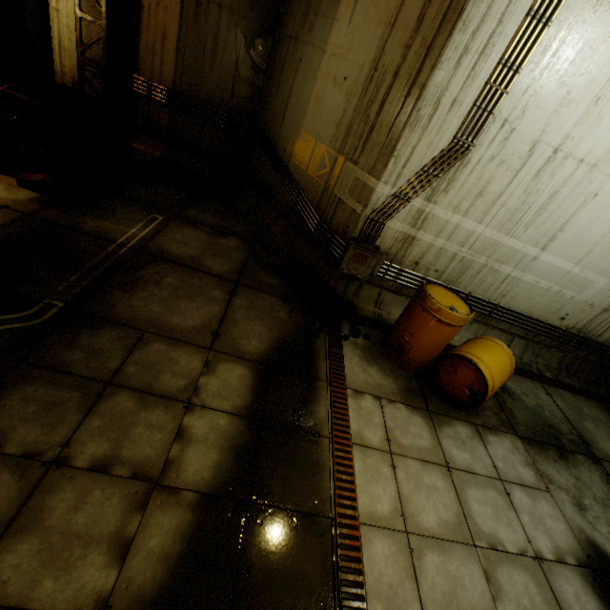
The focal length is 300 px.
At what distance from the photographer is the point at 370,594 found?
235 centimetres

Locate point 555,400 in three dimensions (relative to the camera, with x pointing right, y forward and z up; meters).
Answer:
(4.58, 5.58, -1.75)

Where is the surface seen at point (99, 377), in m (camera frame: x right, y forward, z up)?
(-1.94, 2.88, -0.69)

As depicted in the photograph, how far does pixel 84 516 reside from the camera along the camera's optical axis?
82.8 inches

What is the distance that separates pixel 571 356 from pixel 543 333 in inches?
42.1

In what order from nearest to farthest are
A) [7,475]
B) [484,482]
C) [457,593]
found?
[7,475] < [457,593] < [484,482]

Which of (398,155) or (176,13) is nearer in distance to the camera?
(398,155)

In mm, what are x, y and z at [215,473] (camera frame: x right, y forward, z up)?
(-762, 2609, -1439)

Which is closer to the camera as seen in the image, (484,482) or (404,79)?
(484,482)

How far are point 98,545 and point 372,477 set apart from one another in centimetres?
233

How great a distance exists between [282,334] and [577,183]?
477 cm

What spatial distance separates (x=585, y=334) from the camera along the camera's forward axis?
602 cm

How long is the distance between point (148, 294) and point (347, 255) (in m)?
2.99

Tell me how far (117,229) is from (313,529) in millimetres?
4836

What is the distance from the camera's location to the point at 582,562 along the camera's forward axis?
10.6ft

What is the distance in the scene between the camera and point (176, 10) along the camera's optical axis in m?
6.02

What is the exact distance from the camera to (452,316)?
13.2 feet

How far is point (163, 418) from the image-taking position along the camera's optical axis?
280cm

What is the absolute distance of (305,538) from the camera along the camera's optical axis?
2479 millimetres

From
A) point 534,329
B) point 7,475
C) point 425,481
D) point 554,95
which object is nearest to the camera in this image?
point 7,475

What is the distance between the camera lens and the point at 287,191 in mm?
6133

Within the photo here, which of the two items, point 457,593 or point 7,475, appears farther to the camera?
point 457,593

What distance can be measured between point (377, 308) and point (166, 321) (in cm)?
360
